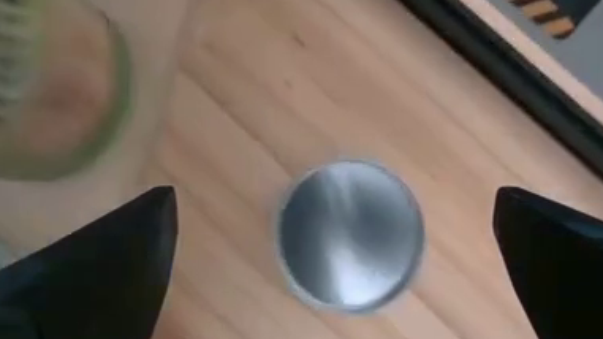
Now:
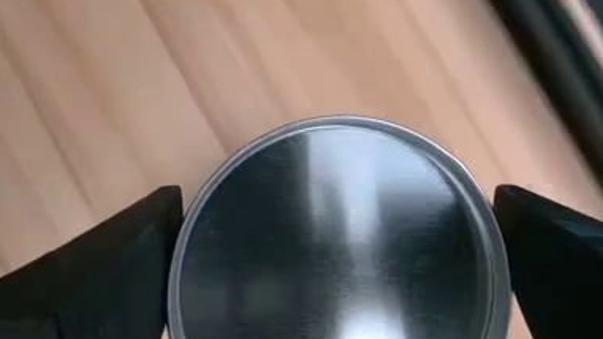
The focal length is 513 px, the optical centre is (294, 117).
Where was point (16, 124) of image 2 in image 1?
[190, 216]
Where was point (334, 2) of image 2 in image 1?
[353, 81]
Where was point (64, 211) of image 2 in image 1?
[233, 259]
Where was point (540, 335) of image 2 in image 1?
on the gripper
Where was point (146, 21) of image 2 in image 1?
[244, 131]
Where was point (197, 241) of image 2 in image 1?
moved
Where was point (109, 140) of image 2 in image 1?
[246, 209]
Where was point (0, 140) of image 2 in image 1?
[184, 228]
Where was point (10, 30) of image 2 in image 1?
[169, 162]
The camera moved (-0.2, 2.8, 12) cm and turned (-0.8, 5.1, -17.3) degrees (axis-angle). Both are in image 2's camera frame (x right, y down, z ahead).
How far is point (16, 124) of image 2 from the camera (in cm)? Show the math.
In image 1: (190, 216)
Lens distortion: small
Corrected for the turn = (190, 216) rotated by (0.8, -5.1, 17.3) degrees = (118, 168)
Parallax in x = 118 − 16 = 102 px
Pixels from centre = 118 − 294 = -176 px
Depth = (focal length × move right − pixels from centre × move ahead) / parallax = (513 × (-0.2) − (-176) × 12) / 102 = (-102.6 − (-2112)) / 102 = 2009.4 / 102 = 19.7 cm
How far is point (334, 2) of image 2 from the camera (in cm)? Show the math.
In image 1: (353, 81)
Lens distortion: small
Corrected for the turn = (353, 81) rotated by (0.8, -5.1, 17.3) degrees = (317, 86)
Parallax in y = 86 − 2 = 84 px
Pixels from centre = 86 − 117 = -31 px
Depth = (focal length × move down − pixels from centre × move ahead) / parallax = (513 × 2.8 − (-31) × 12) / 84 = (1436.4 − (-372)) / 84 = 1808.4 / 84 = 21.5 cm
